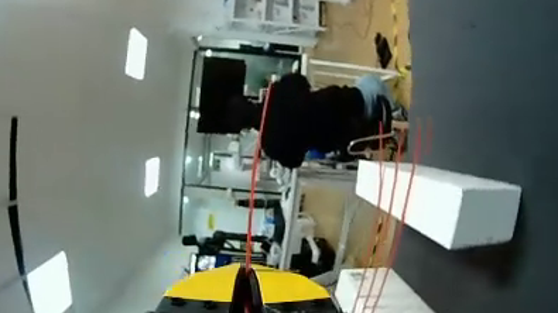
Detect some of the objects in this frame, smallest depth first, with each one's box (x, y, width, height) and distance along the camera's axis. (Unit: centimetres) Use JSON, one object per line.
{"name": "white rectangular block", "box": [356, 161, 165, 89], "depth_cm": 23.1}
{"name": "black monitor", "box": [196, 56, 50, 78], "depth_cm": 226.7}

